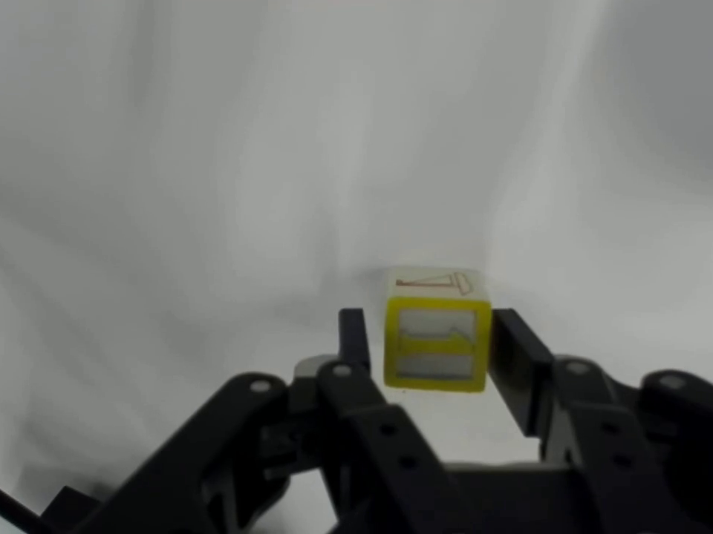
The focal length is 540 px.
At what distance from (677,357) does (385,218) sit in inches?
4.25

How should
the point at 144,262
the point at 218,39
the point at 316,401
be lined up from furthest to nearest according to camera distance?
the point at 144,262 → the point at 218,39 → the point at 316,401

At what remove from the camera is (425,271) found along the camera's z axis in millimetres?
182

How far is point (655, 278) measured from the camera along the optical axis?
18.0 cm

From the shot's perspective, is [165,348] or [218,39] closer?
[218,39]

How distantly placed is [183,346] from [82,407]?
0.173 feet

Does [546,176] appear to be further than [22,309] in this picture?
No

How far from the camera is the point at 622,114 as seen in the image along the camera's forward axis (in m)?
0.167

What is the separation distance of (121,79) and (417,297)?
0.118 m

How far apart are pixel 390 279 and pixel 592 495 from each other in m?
0.099

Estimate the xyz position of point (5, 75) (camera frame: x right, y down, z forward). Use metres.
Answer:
(-0.116, -0.064, 0.176)

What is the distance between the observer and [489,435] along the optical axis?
0.201 meters

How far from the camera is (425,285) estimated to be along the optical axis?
16.8 centimetres

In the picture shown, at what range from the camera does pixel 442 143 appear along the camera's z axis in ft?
0.569

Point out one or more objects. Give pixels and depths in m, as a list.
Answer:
- small cube block (437,345): 0.159 m

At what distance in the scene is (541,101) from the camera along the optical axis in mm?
168

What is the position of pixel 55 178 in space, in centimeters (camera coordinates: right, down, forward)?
(-10.5, -3.1, 18.5)

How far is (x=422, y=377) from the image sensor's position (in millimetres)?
160
